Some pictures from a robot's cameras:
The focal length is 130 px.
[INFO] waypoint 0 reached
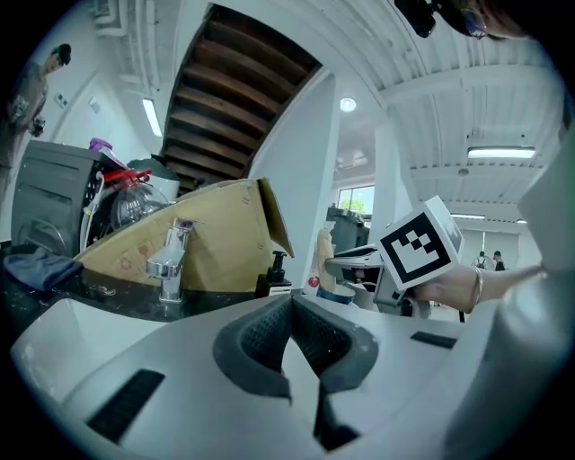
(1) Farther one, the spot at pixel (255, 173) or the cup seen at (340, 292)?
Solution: the spot at pixel (255, 173)
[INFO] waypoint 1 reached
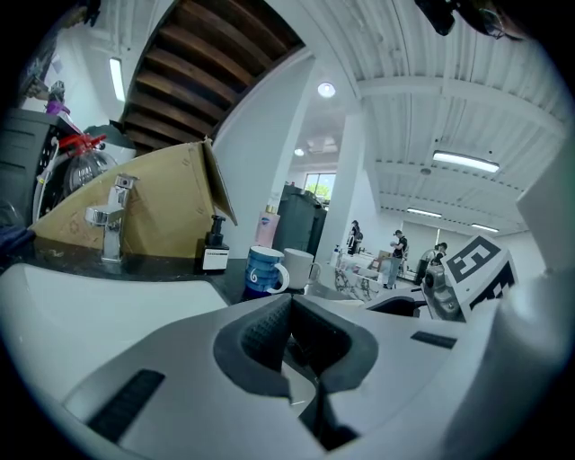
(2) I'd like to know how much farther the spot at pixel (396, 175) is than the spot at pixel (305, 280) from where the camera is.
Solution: 239.5 centimeters
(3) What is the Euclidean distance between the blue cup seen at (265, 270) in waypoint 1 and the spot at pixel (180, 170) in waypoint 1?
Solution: 29.3 centimeters
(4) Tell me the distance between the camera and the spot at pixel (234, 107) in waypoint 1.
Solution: 129.3 centimeters
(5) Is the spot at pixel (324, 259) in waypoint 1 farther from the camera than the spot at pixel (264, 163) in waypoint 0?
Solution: no
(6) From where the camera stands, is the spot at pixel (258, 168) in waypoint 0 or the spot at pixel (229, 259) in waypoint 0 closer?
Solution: the spot at pixel (229, 259) in waypoint 0
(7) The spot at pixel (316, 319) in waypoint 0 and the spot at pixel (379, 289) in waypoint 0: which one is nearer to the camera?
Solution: the spot at pixel (316, 319) in waypoint 0
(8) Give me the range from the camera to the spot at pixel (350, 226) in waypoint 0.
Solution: 113.1 centimeters
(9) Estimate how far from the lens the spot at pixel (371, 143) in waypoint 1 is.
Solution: 214.6 centimeters
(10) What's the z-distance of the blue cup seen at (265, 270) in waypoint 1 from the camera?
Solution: 24.8 centimeters
